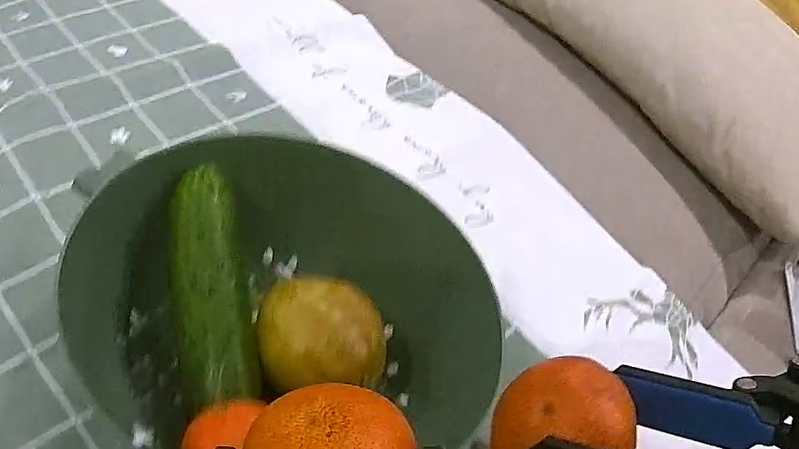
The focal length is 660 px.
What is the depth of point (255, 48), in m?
0.512
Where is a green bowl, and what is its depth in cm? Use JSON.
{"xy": [320, 205], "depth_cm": 35.3}
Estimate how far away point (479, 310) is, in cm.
30.8
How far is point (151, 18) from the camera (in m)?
0.508
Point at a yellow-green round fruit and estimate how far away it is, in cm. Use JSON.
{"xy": [320, 328], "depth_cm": 29.8}
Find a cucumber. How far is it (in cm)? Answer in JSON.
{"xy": [217, 348], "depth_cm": 28.9}
